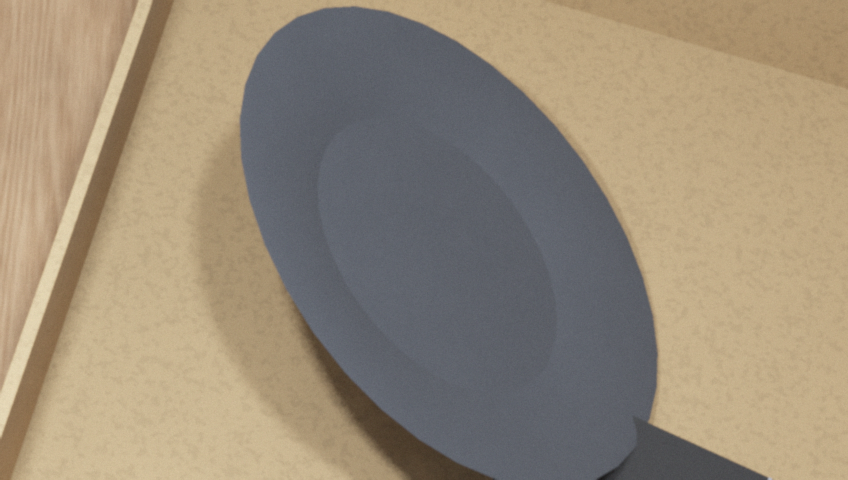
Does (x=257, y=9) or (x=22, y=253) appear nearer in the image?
(x=22, y=253)

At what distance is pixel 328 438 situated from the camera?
142.2cm

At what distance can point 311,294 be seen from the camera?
135.2 cm

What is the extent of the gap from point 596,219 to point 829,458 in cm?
14.8

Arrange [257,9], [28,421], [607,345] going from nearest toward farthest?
[28,421] < [607,345] < [257,9]

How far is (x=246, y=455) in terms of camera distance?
1407 mm

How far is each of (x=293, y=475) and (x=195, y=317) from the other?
0.291ft

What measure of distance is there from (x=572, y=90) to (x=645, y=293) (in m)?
0.127

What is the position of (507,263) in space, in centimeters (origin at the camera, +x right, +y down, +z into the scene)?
(3.6, 1.0, 146.7)

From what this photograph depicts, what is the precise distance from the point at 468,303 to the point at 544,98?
177 millimetres

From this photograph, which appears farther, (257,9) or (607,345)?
(257,9)

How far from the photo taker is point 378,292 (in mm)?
1396

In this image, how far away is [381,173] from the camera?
143.9 centimetres

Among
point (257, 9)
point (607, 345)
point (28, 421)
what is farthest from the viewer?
point (257, 9)

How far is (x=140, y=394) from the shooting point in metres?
1.415

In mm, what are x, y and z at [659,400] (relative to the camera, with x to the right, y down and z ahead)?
(102, 69, 1475)

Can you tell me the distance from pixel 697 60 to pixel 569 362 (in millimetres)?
224

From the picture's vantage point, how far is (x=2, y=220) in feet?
4.804

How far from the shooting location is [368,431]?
56.25 inches

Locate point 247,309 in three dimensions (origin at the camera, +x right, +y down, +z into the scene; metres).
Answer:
(-0.075, 0.030, 1.458)

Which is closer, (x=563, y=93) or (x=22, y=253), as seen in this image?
(x=22, y=253)

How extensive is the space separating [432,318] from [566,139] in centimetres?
15.0

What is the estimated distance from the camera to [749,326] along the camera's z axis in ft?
4.969
